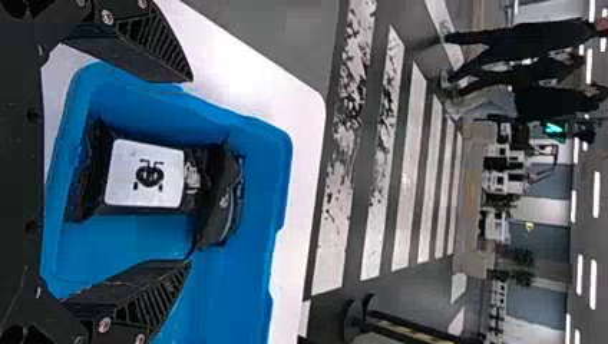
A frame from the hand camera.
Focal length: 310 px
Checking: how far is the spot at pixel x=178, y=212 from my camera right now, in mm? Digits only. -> 307
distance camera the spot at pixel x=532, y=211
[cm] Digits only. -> 1069.6
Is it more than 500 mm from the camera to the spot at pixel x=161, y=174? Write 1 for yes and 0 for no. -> 0
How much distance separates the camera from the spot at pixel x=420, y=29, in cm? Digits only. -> 352.2
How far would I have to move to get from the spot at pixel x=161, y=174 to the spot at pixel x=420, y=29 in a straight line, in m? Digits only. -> 3.903
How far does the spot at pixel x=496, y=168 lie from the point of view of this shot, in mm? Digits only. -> 8170
